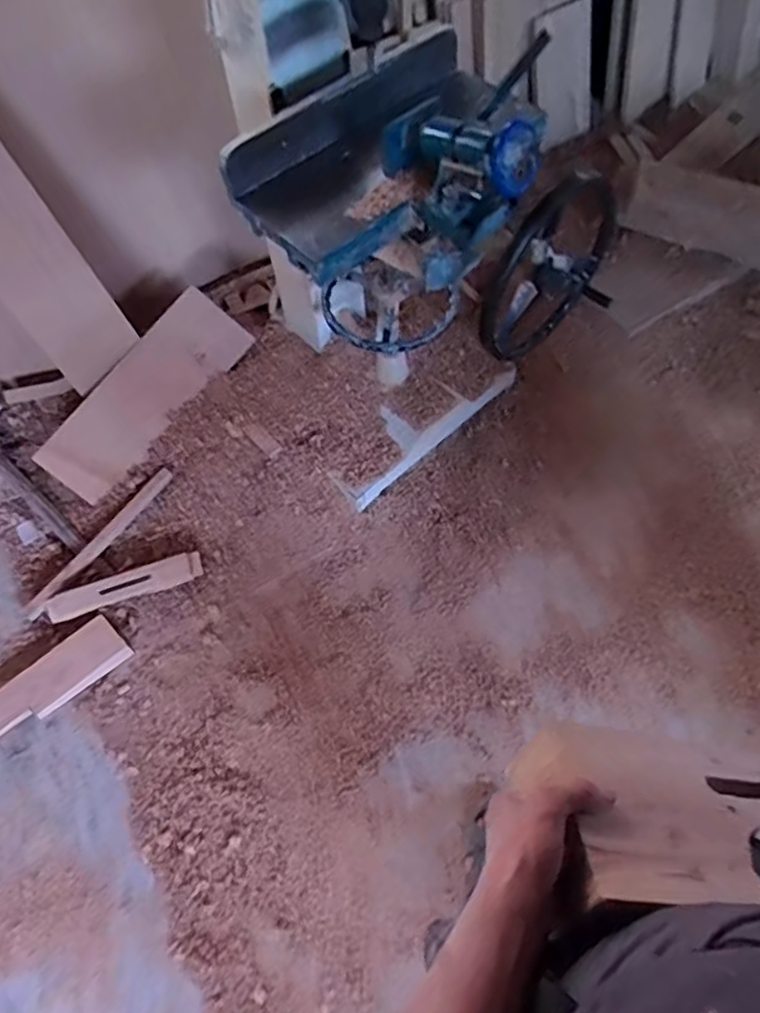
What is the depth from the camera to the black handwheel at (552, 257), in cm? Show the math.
Edges: (606, 177), (497, 359)
Actual size across the line of sight ≈ 33.0 cm
Apparent size = sqrt((606 - 497)^2 + (359 - 177)^2) = 212 px
Focal length ≈ 620 px
Distance from the camera = focal length * actual size / apparent size = 620 * 33.0 / 212 = 96.5 cm
